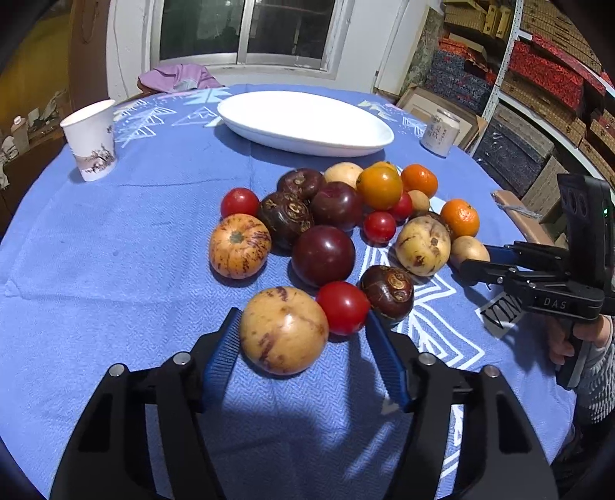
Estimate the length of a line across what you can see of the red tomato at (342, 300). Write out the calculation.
Actual size ~ 3.0 cm
Endpoints: (334, 281), (356, 331)
Size in pixels = sqrt((356 - 334)**2 + (331 - 281)**2) = 55 px
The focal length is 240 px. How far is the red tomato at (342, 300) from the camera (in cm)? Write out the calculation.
Distance = focal length * actual size / size in pixels = 240 * 3.0 / 55 = 13.1 cm
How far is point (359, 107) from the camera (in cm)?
50.4
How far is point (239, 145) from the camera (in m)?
0.260
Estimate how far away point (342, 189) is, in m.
0.168
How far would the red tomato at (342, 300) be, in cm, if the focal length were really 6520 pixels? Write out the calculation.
Distance = focal length * actual size / size in pixels = 6520 * 3.0 / 55 = 355.6 cm
